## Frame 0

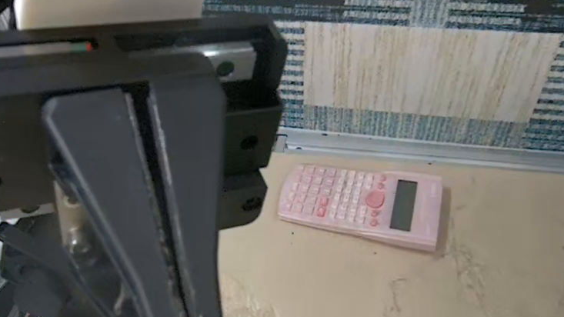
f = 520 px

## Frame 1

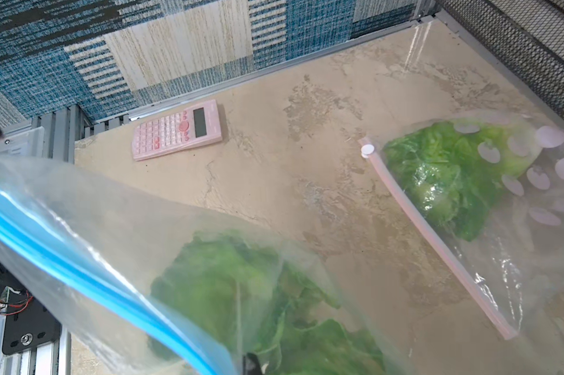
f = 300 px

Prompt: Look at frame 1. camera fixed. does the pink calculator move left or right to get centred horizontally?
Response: Right

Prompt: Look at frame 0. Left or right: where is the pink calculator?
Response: Right

